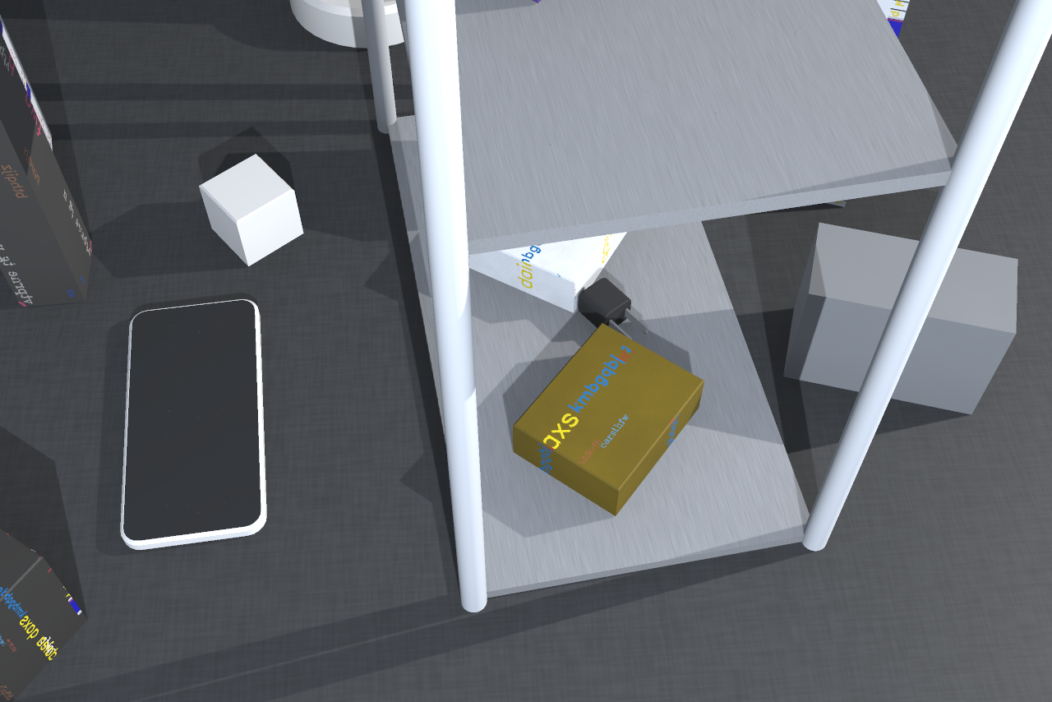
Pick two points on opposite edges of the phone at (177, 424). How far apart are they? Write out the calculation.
True size ≈ 7.6 cm
Endpoints: (125, 426), (263, 422)
Apparent size = √((263 − 125)² + (426 − 422)²) = 138 px
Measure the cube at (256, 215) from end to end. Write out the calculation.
True size ≈ 5.5 cm
Endpoints: (228, 169), (276, 248)
Apparent size = √((276 − 228)² + (248 − 169)²) = 92 px
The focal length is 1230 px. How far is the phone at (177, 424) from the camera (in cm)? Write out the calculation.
Distance from the camera = focal length × true size / apparent size = 1230 × 7.6 / 138 = 67.7 cm
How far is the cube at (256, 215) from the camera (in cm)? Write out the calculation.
Distance from the camera = focal length × true size / apparent size = 1230 × 5.5 / 92 = 73.5 cm
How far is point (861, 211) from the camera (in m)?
0.782
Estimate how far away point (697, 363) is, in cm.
70.4
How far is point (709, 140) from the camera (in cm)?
42.9
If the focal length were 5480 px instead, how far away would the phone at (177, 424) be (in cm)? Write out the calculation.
Distance from the camera = focal length × true size / apparent size = 5480 × 7.6 / 138 = 301.8 cm
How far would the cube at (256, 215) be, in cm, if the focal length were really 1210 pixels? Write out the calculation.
Distance from the camera = focal length × true size / apparent size = 1210 × 5.5 / 92 = 72.3 cm
